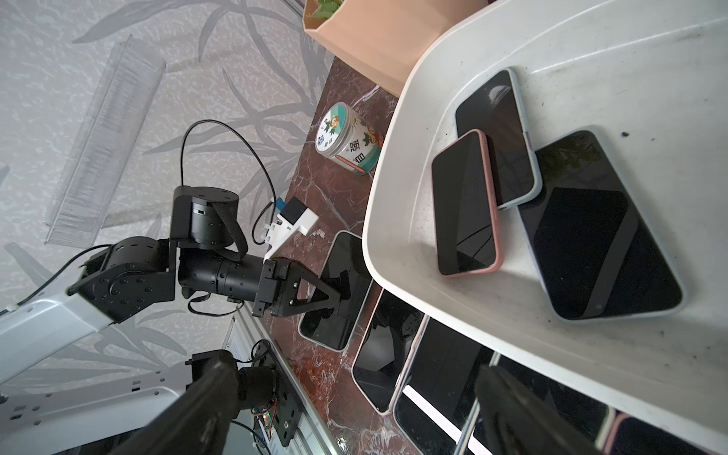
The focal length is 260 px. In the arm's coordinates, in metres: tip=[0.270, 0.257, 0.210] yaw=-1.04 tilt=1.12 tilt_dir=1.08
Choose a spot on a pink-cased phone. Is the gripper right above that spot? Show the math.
Pink-cased phone: at (465, 204)
Going straight down, the gripper lands at: (526, 362)
Offset right in the picture ≈ -0.021 m
Offset up in the picture ≈ 0.142 m
Picture right, in the arm's axes = (cos(yaw), sin(yaw)) = (cos(-1.04), sin(-1.04)) = (0.506, -0.862)
Picture up, in the arm's axes = (-sin(yaw), cos(yaw)) = (0.862, 0.506)
Move = offset right × picture right + offset up × picture up = -0.021 × (0.506, -0.862) + 0.142 × (0.862, 0.506) = (0.112, 0.090) m
New position = tip + move = (0.270, 0.257) + (0.112, 0.090) = (0.382, 0.347) m
Length of the move = √(0.112² + 0.090²) = 0.144 m
Lined up (within 0.02 m)? 0.144 ≥ 0.02, so no
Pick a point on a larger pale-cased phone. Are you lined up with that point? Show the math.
Larger pale-cased phone: at (598, 229)
Going straight down, the gripper lands at: (526, 362)
Offset right in the picture ≈ 0.071 m
Offset up in the picture ≈ 0.089 m
Picture right, in the arm's axes = (cos(yaw), sin(yaw)) = (cos(-1.04), sin(-1.04)) = (0.506, -0.862)
Picture up, in the arm's axes = (-sin(yaw), cos(yaw)) = (0.862, 0.506)
Move = offset right × picture right + offset up × picture up = 0.071 × (0.506, -0.862) + 0.089 × (0.862, 0.506) = (0.113, -0.016) m
New position = tip + move = (0.270, 0.257) + (0.113, -0.016) = (0.383, 0.241) m
Length of the move = √(0.113² + (-0.016)²) = 0.114 m
Lined up (within 0.02 m)? 0.114 ≥ 0.02, so no
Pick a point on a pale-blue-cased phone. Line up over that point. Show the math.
Pale-blue-cased phone: at (497, 138)
Going straight down, the gripper lands at: (526, 362)
Offset right in the picture ≈ 0.024 m (measured parallel to the ground, though from here the point appears left of the landing spot)
Offset up in the picture ≈ 0.198 m
Picture right, in the arm's axes = (cos(yaw), sin(yaw)) = (cos(-1.04), sin(-1.04)) = (0.506, -0.862)
Picture up, in the arm's axes = (-sin(yaw), cos(yaw)) = (0.862, 0.506)
Move = offset right × picture right + offset up × picture up = 0.024 × (0.506, -0.862) + 0.198 × (0.862, 0.506) = (0.183, 0.080) m
New position = tip + move = (0.270, 0.257) + (0.183, 0.080) = (0.453, 0.337) m
Length of the move = √(0.183² + 0.080²) = 0.200 m
Lined up before the move (within 0.02 m)? 0.200 ≥ 0.02, so no
